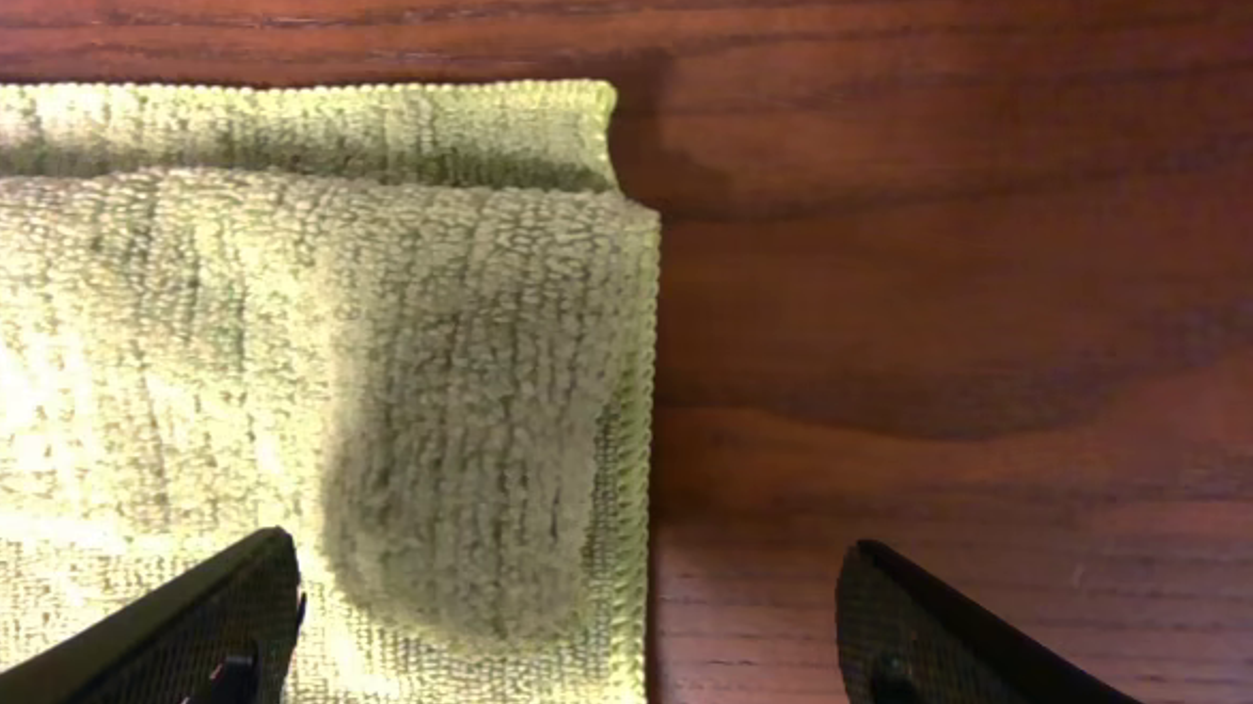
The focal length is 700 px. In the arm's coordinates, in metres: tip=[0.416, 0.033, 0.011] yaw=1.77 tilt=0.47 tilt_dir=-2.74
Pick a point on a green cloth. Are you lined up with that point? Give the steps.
Green cloth: pixel (274, 306)
Where the gripper would land: (563, 589)
Offset right in the picture ≈ -0.042 m
Offset up in the picture ≈ 0.039 m
Picture right, in the arm's axes = (cos(yaw), sin(yaw)) = (cos(1.77), sin(1.77)) = (-0.198, 0.980)
Picture up, in the arm's axes = (-sin(yaw), cos(yaw)) = (-0.980, -0.198)
Move = offset right × picture right + offset up × picture up = -0.042 × (-0.198, 0.980) + 0.039 × (-0.980, -0.198) = (-0.030, -0.049) m
Goal = tip + move = (0.416, 0.033) + (-0.030, -0.049) = (0.386, -0.016) m
Length of the move = √((-0.030)² + (-0.049)²) = 0.057 m
Lined up (within 0.02 m)? 0.057 ≥ 0.02, so no
